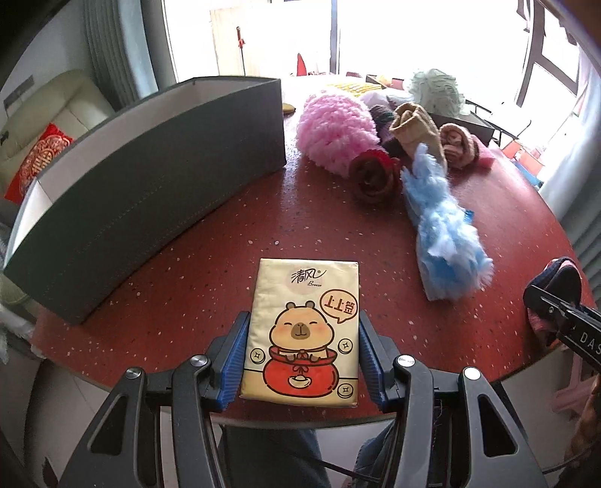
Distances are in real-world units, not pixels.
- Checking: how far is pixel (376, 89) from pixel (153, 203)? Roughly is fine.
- 46 centimeters
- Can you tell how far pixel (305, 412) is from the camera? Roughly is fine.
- 11 centimeters
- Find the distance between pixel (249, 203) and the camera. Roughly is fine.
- 20 centimeters
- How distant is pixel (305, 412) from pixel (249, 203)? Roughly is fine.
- 17 centimeters
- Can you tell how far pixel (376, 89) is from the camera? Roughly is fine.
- 36 centimeters
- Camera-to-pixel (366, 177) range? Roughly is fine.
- 18 centimeters
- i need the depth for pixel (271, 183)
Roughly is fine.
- 22 centimeters
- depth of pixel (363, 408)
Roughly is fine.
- 11 centimeters
